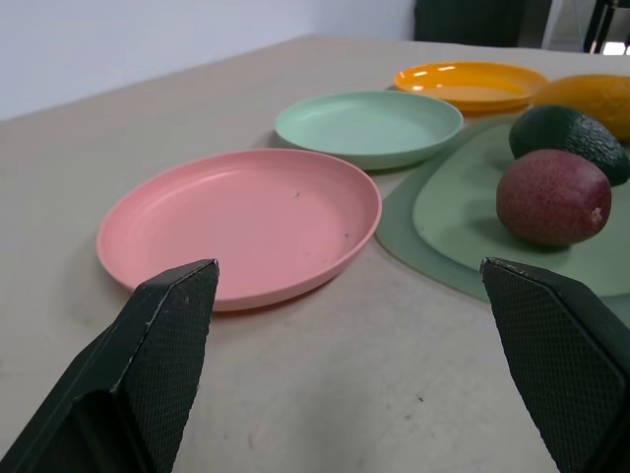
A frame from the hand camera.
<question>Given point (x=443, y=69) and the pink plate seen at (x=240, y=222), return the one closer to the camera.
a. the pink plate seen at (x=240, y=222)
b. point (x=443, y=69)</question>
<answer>a</answer>
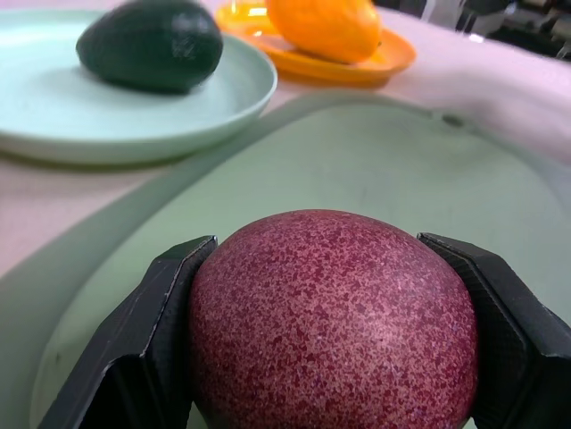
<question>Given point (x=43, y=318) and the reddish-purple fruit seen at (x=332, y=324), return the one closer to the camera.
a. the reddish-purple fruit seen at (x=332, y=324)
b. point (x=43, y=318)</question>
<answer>a</answer>
